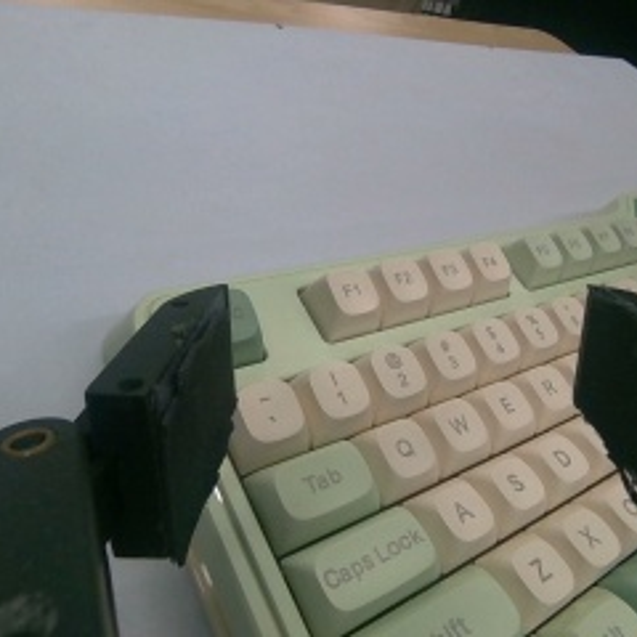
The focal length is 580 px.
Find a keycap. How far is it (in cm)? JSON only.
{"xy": [370, 564], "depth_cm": 11.7}
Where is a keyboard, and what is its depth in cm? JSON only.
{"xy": [420, 510], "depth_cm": 13.0}
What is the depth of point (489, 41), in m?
0.518
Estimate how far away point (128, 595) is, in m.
0.127
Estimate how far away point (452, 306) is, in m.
0.181
